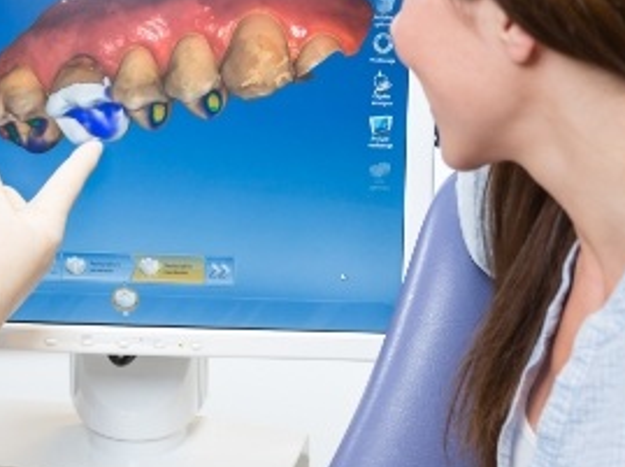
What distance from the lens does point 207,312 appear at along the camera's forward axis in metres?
1.36

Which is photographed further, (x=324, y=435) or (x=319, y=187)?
(x=324, y=435)

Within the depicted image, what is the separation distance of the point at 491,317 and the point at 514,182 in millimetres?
99

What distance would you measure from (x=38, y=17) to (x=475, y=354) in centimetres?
42

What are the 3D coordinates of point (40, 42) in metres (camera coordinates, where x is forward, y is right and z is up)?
(1.31, -0.21, 0.15)

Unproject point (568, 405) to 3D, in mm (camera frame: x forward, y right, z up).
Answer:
(1082, 157, -106)

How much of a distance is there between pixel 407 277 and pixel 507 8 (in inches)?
14.0

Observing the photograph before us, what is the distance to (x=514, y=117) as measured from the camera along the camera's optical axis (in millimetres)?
1067

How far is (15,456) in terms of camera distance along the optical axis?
1445mm

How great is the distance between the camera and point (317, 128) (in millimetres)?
1338

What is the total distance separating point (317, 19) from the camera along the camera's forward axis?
4.33 feet

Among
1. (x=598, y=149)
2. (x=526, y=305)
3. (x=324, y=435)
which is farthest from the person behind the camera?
(x=324, y=435)

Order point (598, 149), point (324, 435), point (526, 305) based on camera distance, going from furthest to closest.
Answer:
point (324, 435), point (526, 305), point (598, 149)

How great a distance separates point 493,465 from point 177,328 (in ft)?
0.89

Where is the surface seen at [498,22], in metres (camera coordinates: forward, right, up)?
(1.02, 0.11, 0.12)

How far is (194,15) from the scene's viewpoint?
132 centimetres

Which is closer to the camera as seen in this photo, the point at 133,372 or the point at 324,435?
the point at 133,372

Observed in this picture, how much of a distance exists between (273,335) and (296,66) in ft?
0.70

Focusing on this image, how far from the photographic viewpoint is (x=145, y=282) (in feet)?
4.46

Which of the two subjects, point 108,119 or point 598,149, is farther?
point 108,119

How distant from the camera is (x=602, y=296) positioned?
1160 millimetres

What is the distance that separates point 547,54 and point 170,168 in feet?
1.34

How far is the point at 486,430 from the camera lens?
1.25m
